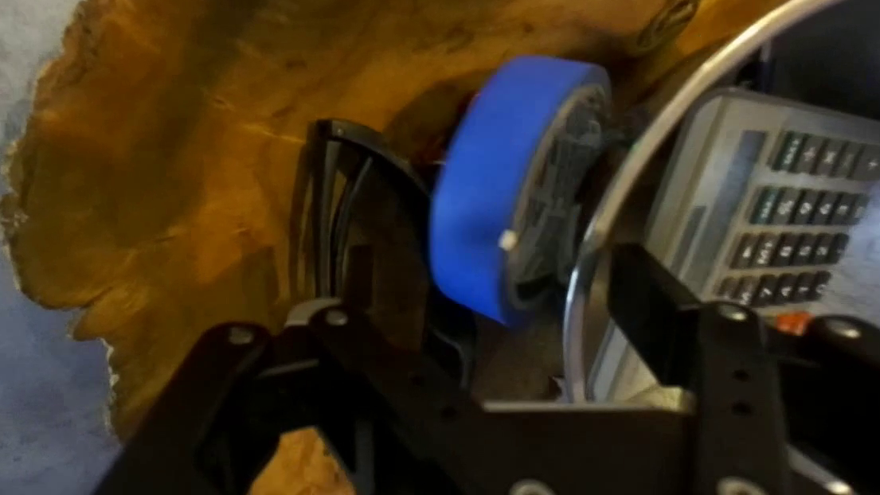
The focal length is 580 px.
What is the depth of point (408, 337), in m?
0.244
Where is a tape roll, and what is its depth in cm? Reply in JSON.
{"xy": [529, 139], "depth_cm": 16.4}
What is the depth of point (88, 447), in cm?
24.3
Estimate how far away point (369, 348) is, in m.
0.108
